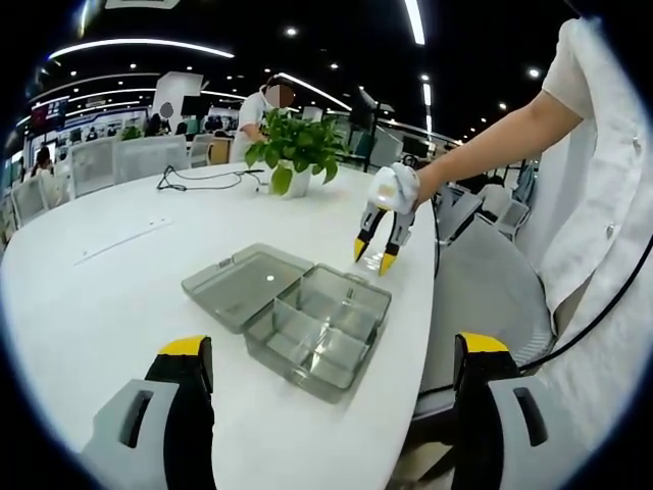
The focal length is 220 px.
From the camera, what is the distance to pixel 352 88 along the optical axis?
420.3 cm

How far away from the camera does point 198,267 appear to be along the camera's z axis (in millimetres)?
306

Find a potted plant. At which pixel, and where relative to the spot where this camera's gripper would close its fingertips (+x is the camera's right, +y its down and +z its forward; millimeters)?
[291, 153], offset (-127, -340, 508)

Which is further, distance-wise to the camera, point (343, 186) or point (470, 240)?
point (343, 186)

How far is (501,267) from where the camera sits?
273mm

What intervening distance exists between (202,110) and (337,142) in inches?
143.68

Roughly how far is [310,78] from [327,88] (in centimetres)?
53.4

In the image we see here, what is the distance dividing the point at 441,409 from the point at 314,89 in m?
5.956

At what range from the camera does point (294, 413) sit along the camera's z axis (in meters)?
0.153

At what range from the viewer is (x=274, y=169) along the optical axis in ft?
2.131

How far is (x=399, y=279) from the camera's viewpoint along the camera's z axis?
403mm

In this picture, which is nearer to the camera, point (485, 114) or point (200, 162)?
point (200, 162)

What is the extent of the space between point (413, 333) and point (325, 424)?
185 mm

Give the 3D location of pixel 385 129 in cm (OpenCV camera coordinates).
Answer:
(145.2, -304.7, 501.4)

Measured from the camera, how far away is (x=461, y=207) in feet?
4.409

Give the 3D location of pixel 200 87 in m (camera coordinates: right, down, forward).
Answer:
(-3.242, -3.895, 3.530)

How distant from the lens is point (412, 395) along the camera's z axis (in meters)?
0.185

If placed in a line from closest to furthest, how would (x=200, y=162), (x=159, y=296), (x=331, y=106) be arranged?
(x=159, y=296) → (x=200, y=162) → (x=331, y=106)

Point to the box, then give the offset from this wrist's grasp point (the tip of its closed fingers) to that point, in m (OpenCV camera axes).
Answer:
[307,317], offset (-0.027, 0.019, 0.098)
